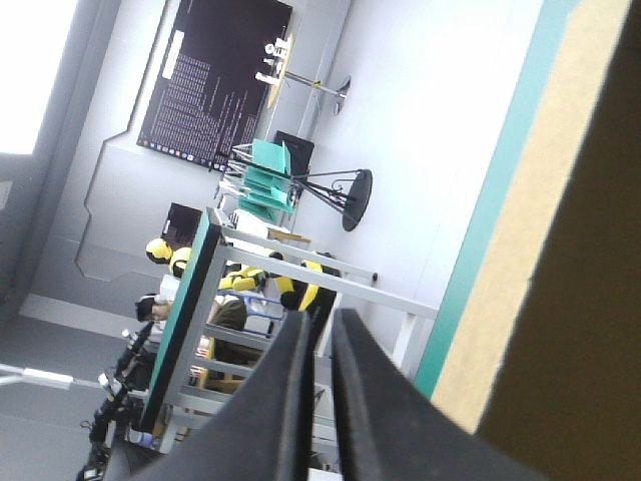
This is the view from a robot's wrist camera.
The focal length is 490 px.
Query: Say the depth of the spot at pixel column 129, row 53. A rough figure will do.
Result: 5.60 meters
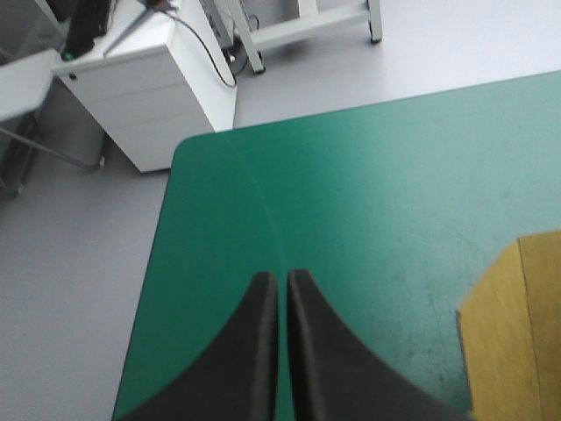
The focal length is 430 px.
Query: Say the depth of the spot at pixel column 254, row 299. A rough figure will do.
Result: 0.10 meters
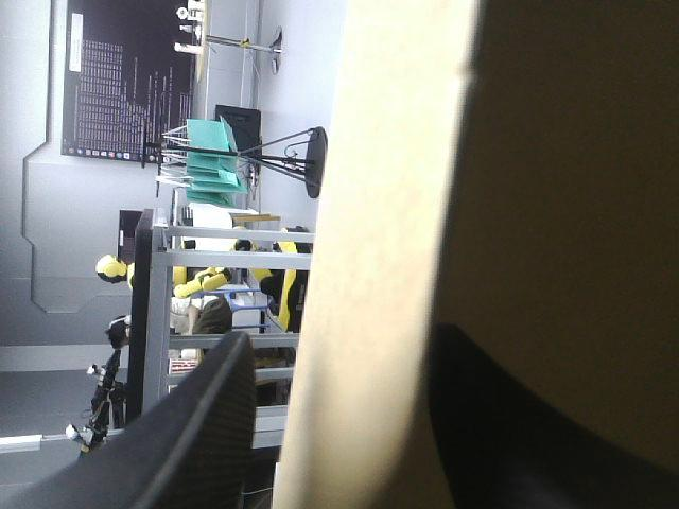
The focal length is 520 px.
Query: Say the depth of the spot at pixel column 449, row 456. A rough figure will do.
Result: 0.10 meters
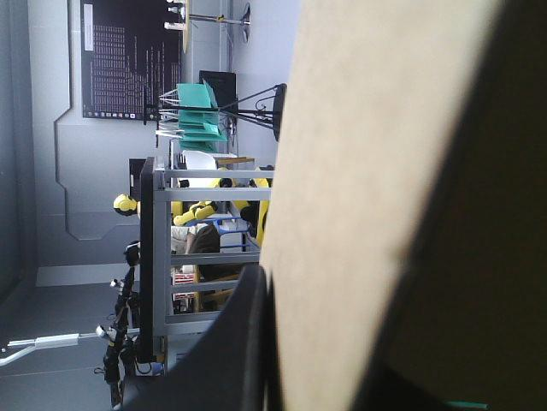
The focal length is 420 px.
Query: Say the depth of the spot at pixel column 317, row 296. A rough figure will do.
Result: 0.07 meters
